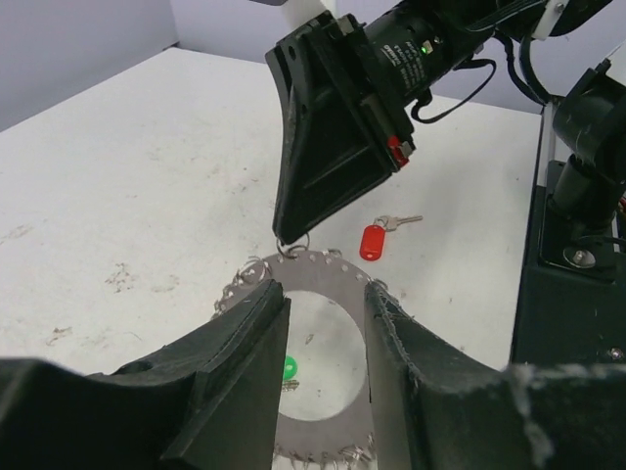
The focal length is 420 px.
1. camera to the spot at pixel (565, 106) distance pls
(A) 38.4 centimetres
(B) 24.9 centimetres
(A)
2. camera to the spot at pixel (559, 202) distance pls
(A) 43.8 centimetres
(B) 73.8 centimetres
(A)
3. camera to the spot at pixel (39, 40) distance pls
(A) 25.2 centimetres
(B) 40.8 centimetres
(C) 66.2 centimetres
(C)
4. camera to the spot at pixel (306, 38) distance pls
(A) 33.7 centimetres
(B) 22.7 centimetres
(B)
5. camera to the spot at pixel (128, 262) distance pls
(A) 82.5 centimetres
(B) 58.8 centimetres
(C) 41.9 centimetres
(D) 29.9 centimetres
(C)
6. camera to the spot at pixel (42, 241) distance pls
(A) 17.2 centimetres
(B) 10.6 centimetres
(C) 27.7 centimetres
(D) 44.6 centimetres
(D)
